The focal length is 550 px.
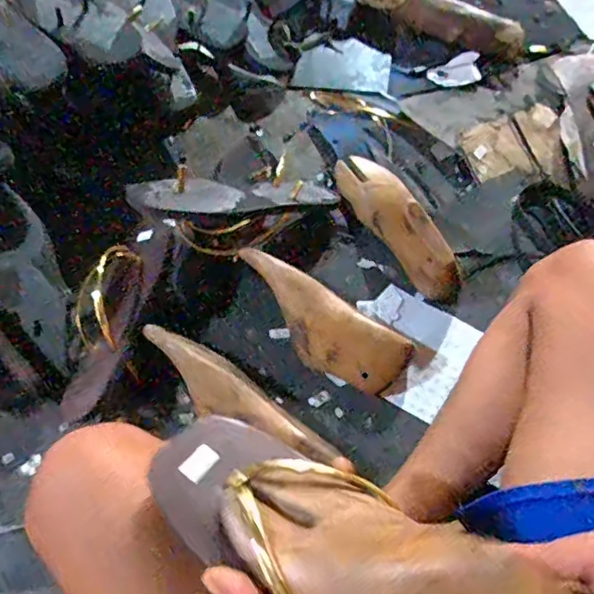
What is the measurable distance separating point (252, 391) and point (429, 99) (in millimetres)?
481

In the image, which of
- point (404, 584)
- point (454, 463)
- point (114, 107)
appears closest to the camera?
point (404, 584)

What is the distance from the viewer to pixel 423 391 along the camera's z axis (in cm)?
59.8

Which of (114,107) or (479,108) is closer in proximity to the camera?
(114,107)

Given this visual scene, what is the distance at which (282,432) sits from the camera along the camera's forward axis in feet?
1.74

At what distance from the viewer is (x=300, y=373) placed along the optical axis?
0.61m

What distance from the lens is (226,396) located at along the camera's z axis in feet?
1.76

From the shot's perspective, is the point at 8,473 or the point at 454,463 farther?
the point at 8,473

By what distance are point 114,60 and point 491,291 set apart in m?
0.52

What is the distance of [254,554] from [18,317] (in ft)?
1.39

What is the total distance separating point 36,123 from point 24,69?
5.6 cm

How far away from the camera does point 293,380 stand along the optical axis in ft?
2.00

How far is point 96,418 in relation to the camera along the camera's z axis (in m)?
0.60

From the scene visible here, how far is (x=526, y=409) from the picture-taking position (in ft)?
1.67

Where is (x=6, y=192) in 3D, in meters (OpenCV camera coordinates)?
(-0.323, -0.115, 0.608)

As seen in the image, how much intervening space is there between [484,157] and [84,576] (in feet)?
2.11

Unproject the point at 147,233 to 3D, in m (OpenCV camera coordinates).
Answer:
(-0.179, -0.076, 0.656)

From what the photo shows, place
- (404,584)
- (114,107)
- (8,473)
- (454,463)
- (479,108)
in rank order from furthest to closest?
(479,108)
(114,107)
(8,473)
(454,463)
(404,584)

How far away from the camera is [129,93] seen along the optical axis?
654 mm

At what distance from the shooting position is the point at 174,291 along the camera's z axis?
63.9 cm

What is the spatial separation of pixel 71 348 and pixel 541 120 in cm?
68.7

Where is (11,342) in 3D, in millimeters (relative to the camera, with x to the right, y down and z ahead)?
(-310, 50, 595)

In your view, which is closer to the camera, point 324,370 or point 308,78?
point 324,370
